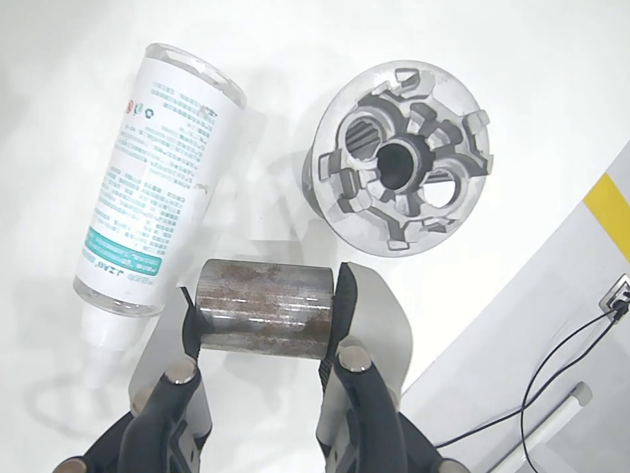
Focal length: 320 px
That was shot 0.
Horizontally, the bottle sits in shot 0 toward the left.
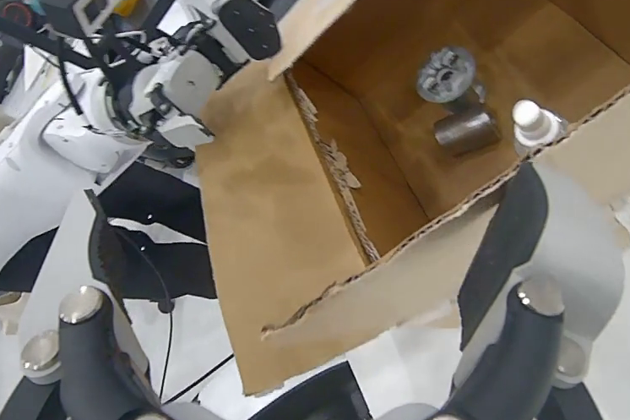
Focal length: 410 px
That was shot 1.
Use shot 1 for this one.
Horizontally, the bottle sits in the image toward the right.
